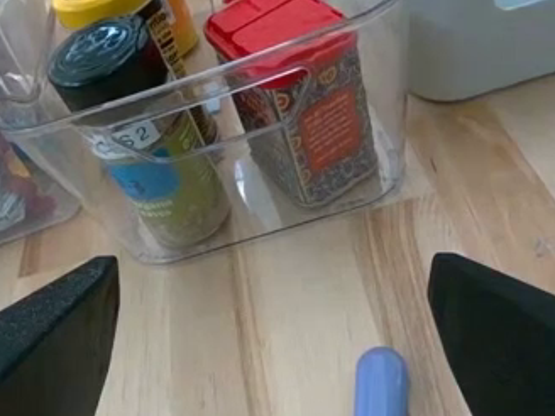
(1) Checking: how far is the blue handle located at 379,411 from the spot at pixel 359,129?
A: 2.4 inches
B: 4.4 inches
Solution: B
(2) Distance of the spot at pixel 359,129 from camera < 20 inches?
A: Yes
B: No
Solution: A
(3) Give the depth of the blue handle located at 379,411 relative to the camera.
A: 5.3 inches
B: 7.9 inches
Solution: B
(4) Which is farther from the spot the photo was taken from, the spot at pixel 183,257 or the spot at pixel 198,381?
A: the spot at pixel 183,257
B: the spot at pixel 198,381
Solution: A
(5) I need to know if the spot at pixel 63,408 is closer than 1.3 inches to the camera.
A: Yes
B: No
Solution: B
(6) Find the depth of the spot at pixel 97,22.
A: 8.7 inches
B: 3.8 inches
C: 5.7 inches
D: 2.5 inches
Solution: A
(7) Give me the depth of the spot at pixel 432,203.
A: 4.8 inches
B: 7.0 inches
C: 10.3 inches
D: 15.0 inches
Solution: C
